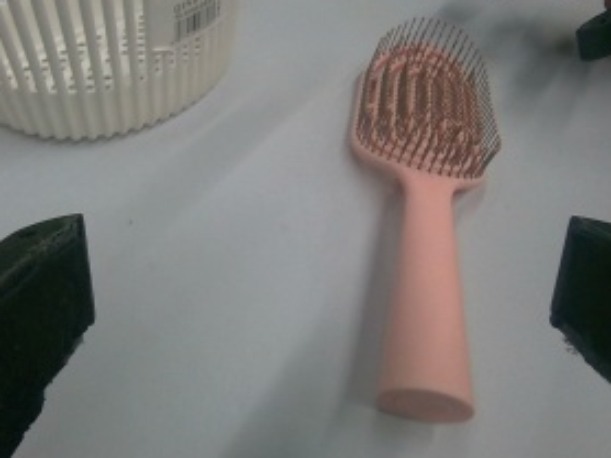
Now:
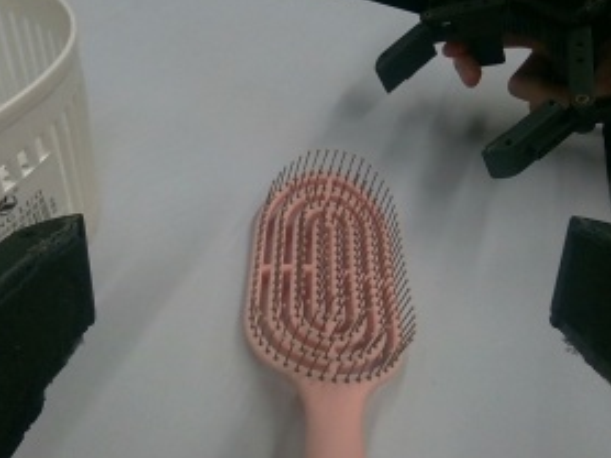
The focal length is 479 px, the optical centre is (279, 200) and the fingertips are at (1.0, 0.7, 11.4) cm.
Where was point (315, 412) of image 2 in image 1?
[413, 189]
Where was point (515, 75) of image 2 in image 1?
out of view
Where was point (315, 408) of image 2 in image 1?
[413, 185]
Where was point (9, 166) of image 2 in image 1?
out of view
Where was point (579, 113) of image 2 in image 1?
out of view
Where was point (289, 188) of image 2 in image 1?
[391, 53]
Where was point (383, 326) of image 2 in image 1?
[469, 154]
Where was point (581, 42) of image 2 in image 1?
out of view
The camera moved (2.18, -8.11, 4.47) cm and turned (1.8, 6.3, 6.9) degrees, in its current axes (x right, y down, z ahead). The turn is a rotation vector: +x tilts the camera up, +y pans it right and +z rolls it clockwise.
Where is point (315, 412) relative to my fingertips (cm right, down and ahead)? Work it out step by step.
In image 1: (413, 189)
Lens distortion: small
Corrected for the turn = (413, 189) rotated by (-1.8, -6.3, -6.9) degrees = (356, 192)
Disparity in y = 192 - 412 = -220 px
Pixels from centre = 192 - 200 = -8 px
Depth = (focal length * move down - pixels from centre * move ahead) / disparity = (479 * (-8.11) - (-8) * 4.47) / (-220) = (-3884.69 - (-35.76)) / (-220) = -3848.93 / (-220) = 17.5 cm
Right of the camera = (x - centre x) * depth / focal length = (315 - 279) * 17.5 / 479 = 1.3 cm
Down from the camera = (y - centre y) * depth / focal length = (412 - 200) * 17.5 / 479 = 7.7 cm
From the fingertips = (right, down, depth) - fingertips = (1.3, 7.7, 17.5) - (1.0, 0.7, 11.4) = (0.3, 7.0, 6.1) cm
Is that point where the fingertips would close? no
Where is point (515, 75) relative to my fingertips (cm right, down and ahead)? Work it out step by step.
In image 1: out of view, so can't triangulate
Depth: about 30.6 cm
Right of the camera = (x - centre x) * depth / focal length = (515 - 279) * 30.6 / 479 = 15.1 cm
Down from the camera = (y - centre y) * depth / focal length = (75 - 200) * 30.6 / 479 = -8.0 cm
From the fingertips = (right, down, depth) - fingertips = (15.1, -8.0, 30.6) - (1.0, 0.7, 11.4) = (14.1, -8.7, 19.2) cm
Is that point where the fingertips would close? no
